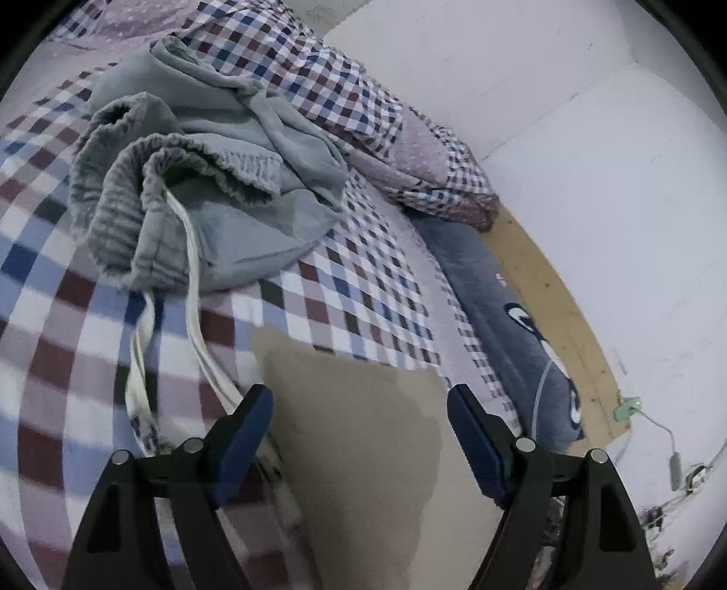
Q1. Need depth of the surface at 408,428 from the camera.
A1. About 23.3cm

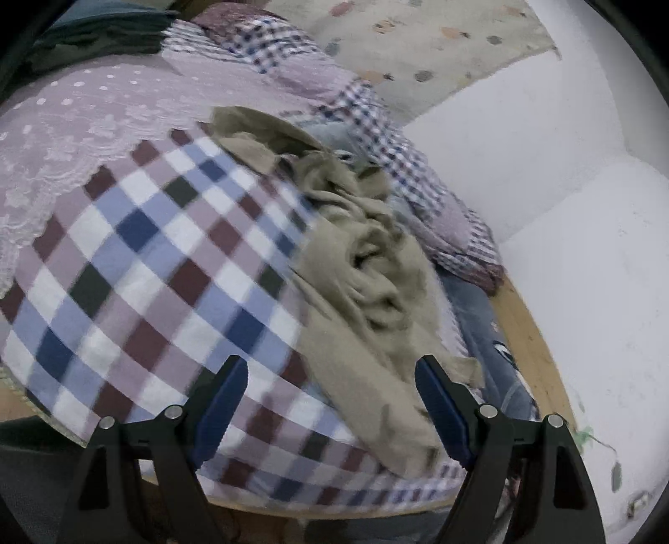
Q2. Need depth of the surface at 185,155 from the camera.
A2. About 17.2cm

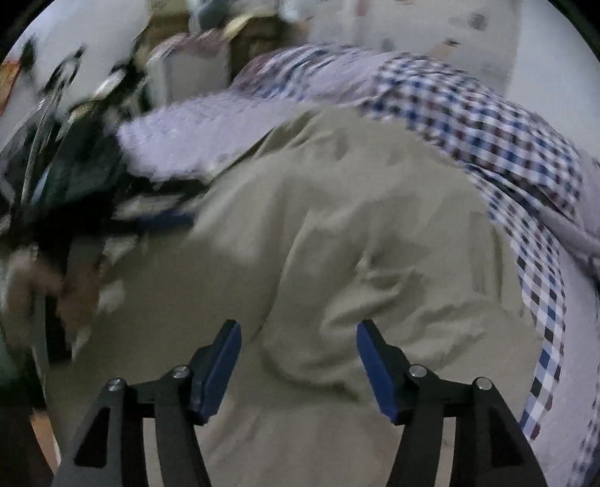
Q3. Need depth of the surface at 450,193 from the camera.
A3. About 24.0cm

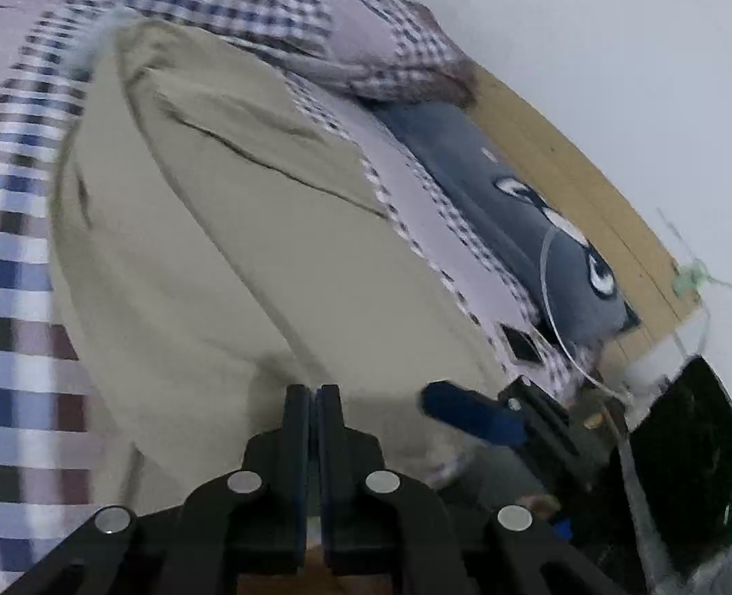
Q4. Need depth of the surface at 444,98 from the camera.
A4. About 131.8cm

